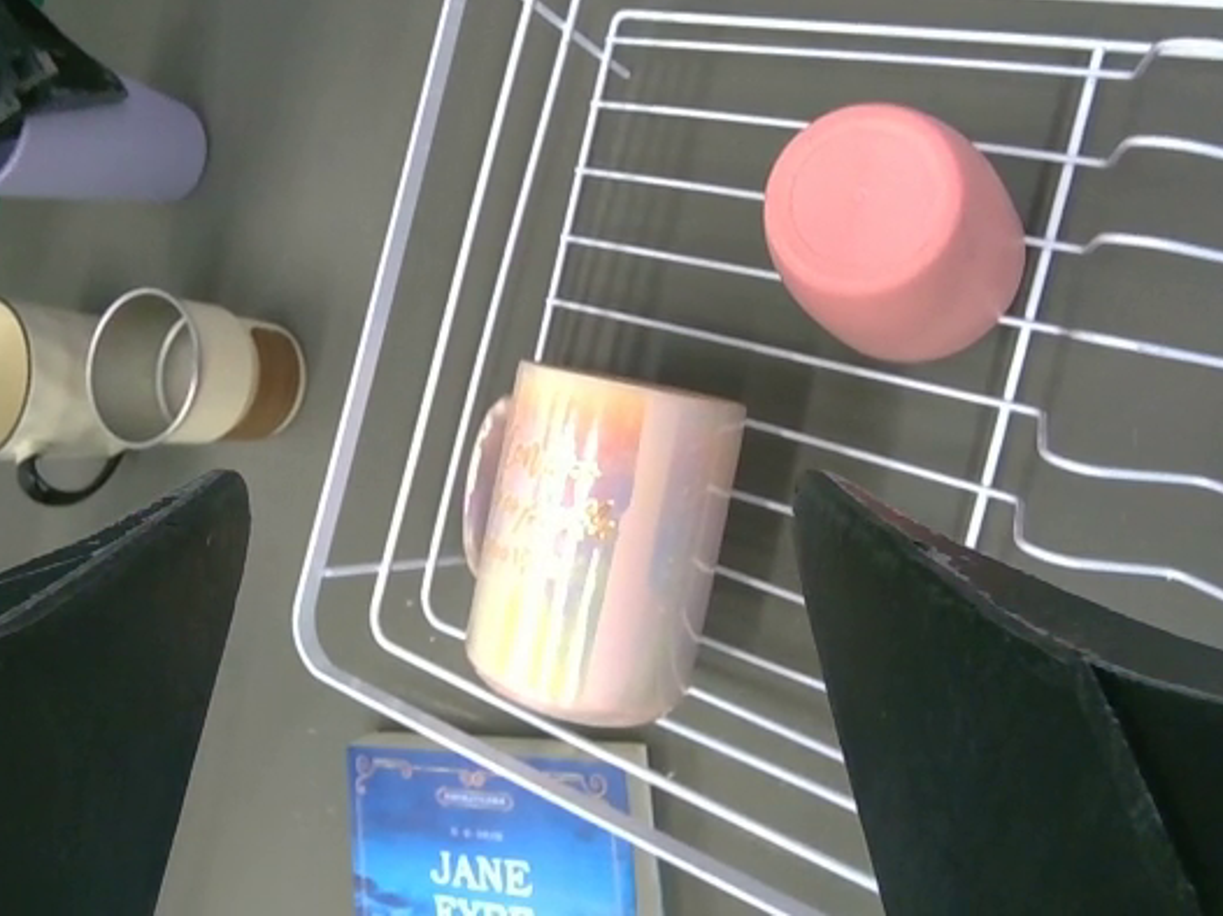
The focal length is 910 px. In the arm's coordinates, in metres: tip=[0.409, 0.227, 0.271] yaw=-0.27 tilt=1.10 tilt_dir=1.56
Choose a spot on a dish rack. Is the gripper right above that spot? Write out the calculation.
Dish rack: at (689, 8)
Spot straight below the gripper: (805, 508)
Gap right in the picture: about -0.039 m
Gap up in the picture: about 0.225 m
Picture right, in the arm's axes = (cos(yaw), sin(yaw)) = (cos(-0.27), sin(-0.27)) = (0.964, -0.267)
Picture up, in the arm's axes = (-sin(yaw), cos(yaw)) = (0.267, 0.964)
Move = gap right * picture right + gap up * picture up = -0.039 * (0.964, -0.267) + 0.225 * (0.267, 0.964) = (0.022, 0.227) m
New position = tip + move = (0.409, 0.227) + (0.022, 0.227) = (0.431, 0.454) m
Distance to move = sqrt(0.022^2 + 0.227^2) = 0.228 m
Lined up (within 0.02 m)? 0.228 >= 0.02, so no
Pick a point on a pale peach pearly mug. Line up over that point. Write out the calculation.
Pale peach pearly mug: at (601, 475)
Spot straight below the gripper: (805, 508)
Gap right in the picture: about -0.047 m
Gap up in the picture: about 0.010 m
Picture right, in the arm's axes = (cos(yaw), sin(yaw)) = (cos(-0.27), sin(-0.27)) = (0.964, -0.267)
Picture up, in the arm's axes = (-sin(yaw), cos(yaw)) = (0.267, 0.964)
Move = gap right * picture right + gap up * picture up = -0.047 * (0.964, -0.267) + 0.010 * (0.267, 0.964) = (-0.043, 0.022) m
New position = tip + move = (0.409, 0.227) + (-0.043, 0.022) = (0.366, 0.249) m
Distance to move = sqrt((-0.043)^2 + 0.022^2) = 0.048 m
Lined up before the move (within 0.02 m)? 0.048 >= 0.02, so no
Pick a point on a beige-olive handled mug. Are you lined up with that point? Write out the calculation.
Beige-olive handled mug: at (12, 356)
Spot straight below the gripper: (805, 508)
Gap right in the picture: about -0.400 m
Gap up in the picture: about 0.080 m
Picture right, in the arm's axes = (cos(yaw), sin(yaw)) = (cos(-0.27), sin(-0.27)) = (0.964, -0.267)
Picture up, in the arm's axes = (-sin(yaw), cos(yaw)) = (0.267, 0.964)
Move = gap right * picture right + gap up * picture up = -0.400 * (0.964, -0.267) + 0.080 * (0.267, 0.964) = (-0.364, 0.184) m
New position = tip + move = (0.409, 0.227) + (-0.364, 0.184) = (0.045, 0.411) m
Distance to move = sqrt((-0.364)^2 + 0.184^2) = 0.408 m
Lined up (within 0.02 m)? 0.408 >= 0.02, so no
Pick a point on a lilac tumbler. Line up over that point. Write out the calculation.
Lilac tumbler: at (136, 147)
Spot straight below the gripper: (805, 508)
Gap right in the picture: about -0.328 m
Gap up in the picture: about 0.190 m
Picture right, in the arm's axes = (cos(yaw), sin(yaw)) = (cos(-0.27), sin(-0.27)) = (0.964, -0.267)
Picture up, in the arm's axes = (-sin(yaw), cos(yaw)) = (0.267, 0.964)
Move = gap right * picture right + gap up * picture up = -0.328 * (0.964, -0.267) + 0.190 * (0.267, 0.964) = (-0.265, 0.271) m
New position = tip + move = (0.409, 0.227) + (-0.265, 0.271) = (0.144, 0.498) m
Distance to move = sqrt((-0.265)^2 + 0.271^2) = 0.379 m
Lined up before the move (within 0.02 m)? 0.379 >= 0.02, so no
